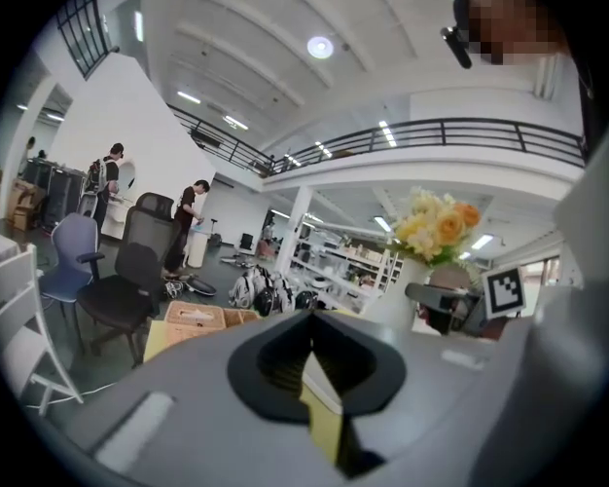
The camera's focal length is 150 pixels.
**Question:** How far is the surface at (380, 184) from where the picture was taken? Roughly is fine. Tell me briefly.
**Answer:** In this image, the depth of the surface at (380, 184) is roughly 207 cm.

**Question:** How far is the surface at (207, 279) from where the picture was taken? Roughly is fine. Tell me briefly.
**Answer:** In this image, the depth of the surface at (207, 279) is roughly 231 cm.

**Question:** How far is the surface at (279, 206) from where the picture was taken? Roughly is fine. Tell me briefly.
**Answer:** In this image, the depth of the surface at (279, 206) is roughly 626 cm.

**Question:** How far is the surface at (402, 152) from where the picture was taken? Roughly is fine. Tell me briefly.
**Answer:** In this image, the depth of the surface at (402, 152) is roughly 166 cm.

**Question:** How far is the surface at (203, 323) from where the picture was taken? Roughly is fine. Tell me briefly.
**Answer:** In this image, the depth of the surface at (203, 323) is roughly 36 cm.

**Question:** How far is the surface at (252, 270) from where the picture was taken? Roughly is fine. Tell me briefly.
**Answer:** In this image, the depth of the surface at (252, 270) is roughly 242 cm.

